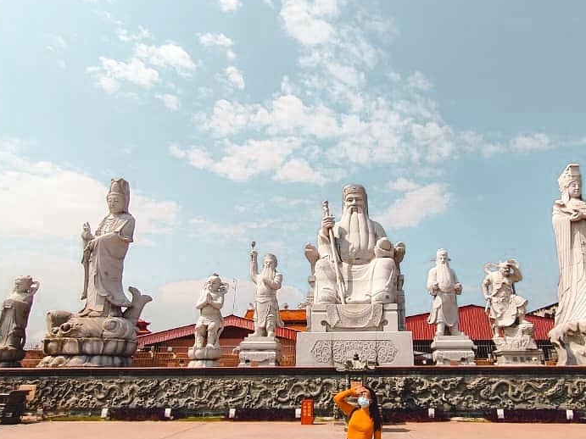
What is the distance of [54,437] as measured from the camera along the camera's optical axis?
25.2 feet

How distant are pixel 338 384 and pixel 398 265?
486 cm

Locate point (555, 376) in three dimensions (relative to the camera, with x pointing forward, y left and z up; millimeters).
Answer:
(8850, -5458, -3291)

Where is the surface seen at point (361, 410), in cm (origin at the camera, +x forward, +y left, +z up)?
(321, -50, -138)

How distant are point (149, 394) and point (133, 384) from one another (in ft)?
1.40

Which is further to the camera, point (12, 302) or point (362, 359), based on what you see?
point (12, 302)

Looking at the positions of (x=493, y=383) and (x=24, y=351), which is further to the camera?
(x=24, y=351)

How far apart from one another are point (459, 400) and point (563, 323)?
3.63 m

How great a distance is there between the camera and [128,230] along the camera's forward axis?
1303 centimetres

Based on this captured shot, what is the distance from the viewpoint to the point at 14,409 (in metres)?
9.67

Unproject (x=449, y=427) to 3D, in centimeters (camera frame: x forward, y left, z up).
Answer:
(821, -297, -394)

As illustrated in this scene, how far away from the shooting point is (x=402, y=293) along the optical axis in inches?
516

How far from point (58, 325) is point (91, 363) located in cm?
259

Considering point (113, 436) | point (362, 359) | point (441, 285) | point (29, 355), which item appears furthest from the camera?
point (29, 355)

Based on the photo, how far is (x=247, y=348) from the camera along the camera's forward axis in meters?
12.2

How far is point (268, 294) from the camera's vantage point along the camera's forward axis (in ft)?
43.1

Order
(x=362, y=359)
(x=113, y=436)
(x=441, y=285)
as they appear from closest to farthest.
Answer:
(x=113, y=436) → (x=362, y=359) → (x=441, y=285)

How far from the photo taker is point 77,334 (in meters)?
11.5

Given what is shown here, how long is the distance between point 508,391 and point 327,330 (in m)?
4.38

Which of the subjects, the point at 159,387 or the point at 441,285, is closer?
the point at 159,387

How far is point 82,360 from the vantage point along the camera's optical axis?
11.2 metres

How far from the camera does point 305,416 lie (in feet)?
29.1

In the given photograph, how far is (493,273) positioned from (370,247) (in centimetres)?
377
